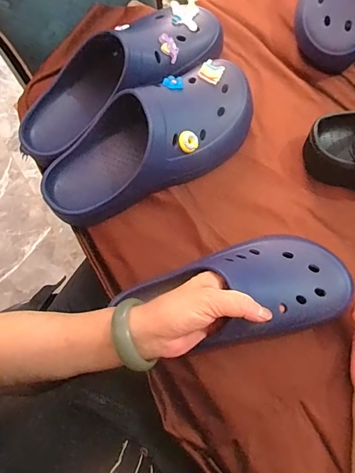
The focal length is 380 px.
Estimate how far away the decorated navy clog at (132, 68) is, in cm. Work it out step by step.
Opposite edges: (19, 139), (214, 15)
Real span ≈ 29.4 cm
Span in pixels = √((214 - 19)² + (139 - 15)²) = 231 px
Depth = focal length × real span / span in pixels = 380 × 29.4 / 231 = 48.4 cm
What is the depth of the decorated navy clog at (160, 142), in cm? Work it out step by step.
Opposite edges: (41, 190), (251, 94)
Real span ≈ 27.9 cm
Span in pixels = √((251 - 41)² + (190 - 94)²) = 231 px
Depth = focal length × real span / span in pixels = 380 × 27.9 / 231 = 45.9 cm
